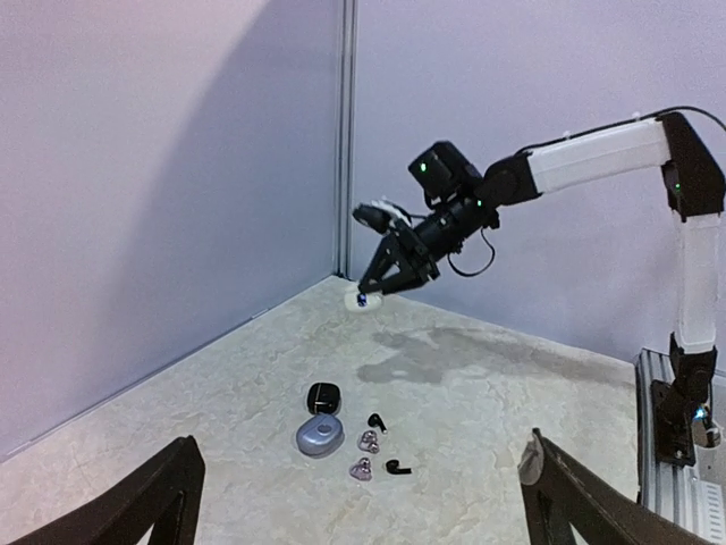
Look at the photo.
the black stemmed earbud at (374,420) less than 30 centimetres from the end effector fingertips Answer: No
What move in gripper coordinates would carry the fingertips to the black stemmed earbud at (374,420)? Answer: 1.9 centimetres right, 30.3 centimetres down, 29.5 centimetres forward
